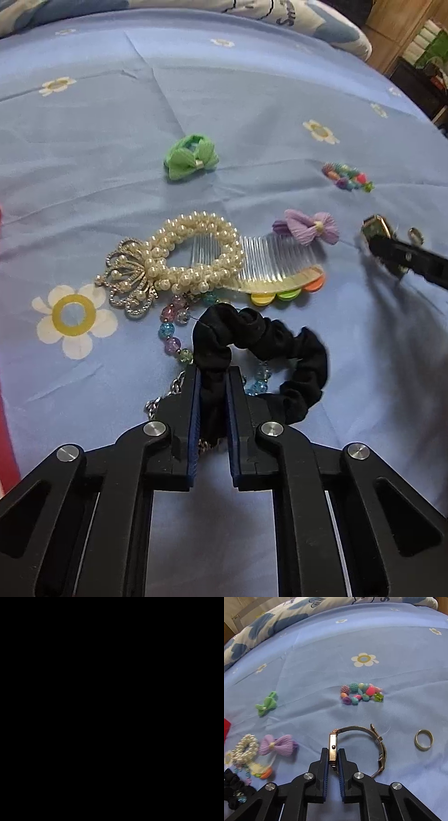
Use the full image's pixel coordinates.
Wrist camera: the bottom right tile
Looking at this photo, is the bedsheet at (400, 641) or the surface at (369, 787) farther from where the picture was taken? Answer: bedsheet at (400, 641)
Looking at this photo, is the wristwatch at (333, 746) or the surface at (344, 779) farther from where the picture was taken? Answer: wristwatch at (333, 746)
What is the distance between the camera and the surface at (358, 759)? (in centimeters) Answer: 12.0
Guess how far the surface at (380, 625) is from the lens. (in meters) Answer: 0.305
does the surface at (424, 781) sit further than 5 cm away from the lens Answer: yes
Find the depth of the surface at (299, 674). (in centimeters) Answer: 24.2
